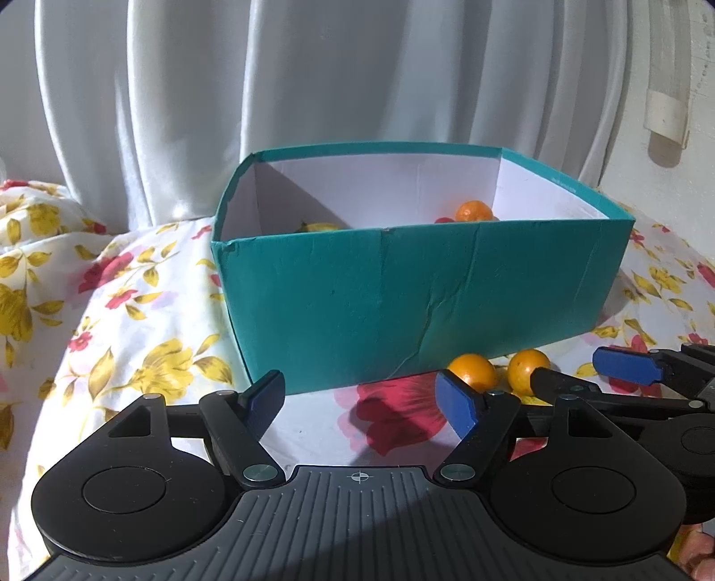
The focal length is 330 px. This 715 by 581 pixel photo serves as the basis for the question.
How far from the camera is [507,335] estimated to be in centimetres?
21.5

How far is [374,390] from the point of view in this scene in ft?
0.685

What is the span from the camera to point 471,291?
0.595 ft

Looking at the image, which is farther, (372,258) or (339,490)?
(372,258)

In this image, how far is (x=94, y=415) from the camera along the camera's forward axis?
174 millimetres

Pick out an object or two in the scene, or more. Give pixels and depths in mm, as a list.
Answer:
- teal box (402,286): 170 mm
- orange fruit (474,211): 359 mm

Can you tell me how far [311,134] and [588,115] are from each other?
558mm

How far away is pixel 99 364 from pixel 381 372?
9.09 inches

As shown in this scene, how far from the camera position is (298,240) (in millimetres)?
144

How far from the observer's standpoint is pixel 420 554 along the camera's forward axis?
40 millimetres

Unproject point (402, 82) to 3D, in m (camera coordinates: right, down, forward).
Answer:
(0.064, -0.305, 0.408)

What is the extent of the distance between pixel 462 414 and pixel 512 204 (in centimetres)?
32.4

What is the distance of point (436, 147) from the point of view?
1.099 ft

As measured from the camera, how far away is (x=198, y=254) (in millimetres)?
349

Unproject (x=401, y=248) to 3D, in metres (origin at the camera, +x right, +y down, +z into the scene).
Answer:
(0.020, -0.022, 0.155)

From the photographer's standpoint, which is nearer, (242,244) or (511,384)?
(242,244)

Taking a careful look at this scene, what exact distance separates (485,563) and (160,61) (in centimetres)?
48.7

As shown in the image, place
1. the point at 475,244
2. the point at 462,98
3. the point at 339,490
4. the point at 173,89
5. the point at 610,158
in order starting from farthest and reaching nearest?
1. the point at 610,158
2. the point at 462,98
3. the point at 173,89
4. the point at 475,244
5. the point at 339,490
